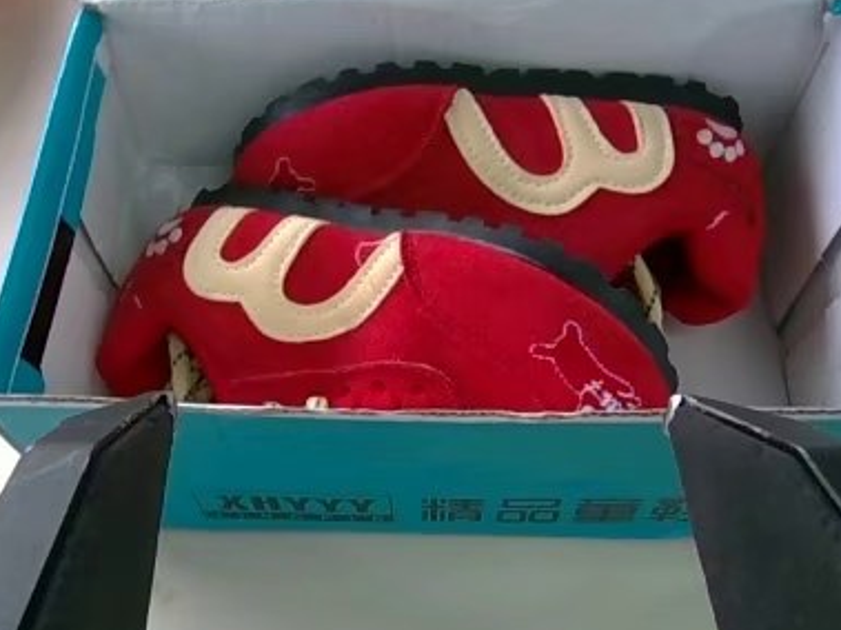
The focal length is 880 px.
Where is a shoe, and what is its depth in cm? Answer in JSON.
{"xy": [620, 167], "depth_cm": 22.6}
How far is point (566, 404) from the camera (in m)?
0.200
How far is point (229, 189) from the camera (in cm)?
24.8
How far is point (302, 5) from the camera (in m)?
0.241
